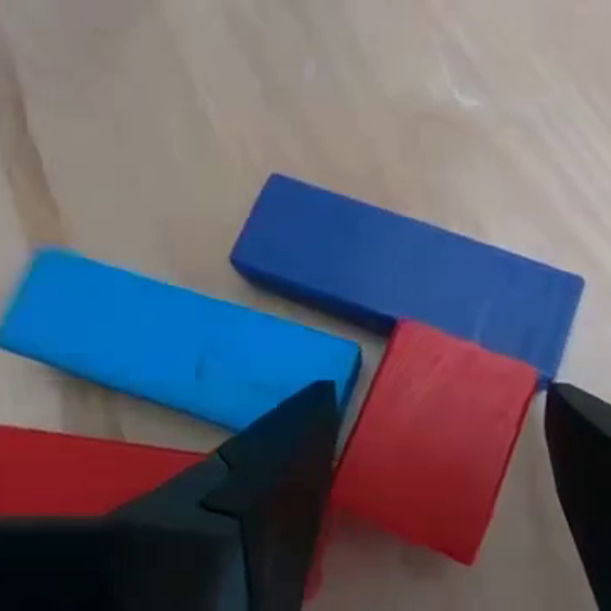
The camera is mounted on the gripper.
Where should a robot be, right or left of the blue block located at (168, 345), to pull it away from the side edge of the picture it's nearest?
right
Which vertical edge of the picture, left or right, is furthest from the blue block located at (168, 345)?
right
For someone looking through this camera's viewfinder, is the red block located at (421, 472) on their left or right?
right
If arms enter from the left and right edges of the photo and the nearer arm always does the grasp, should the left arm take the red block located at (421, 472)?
no
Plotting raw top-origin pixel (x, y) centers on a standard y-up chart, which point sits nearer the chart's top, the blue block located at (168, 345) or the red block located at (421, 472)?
the red block
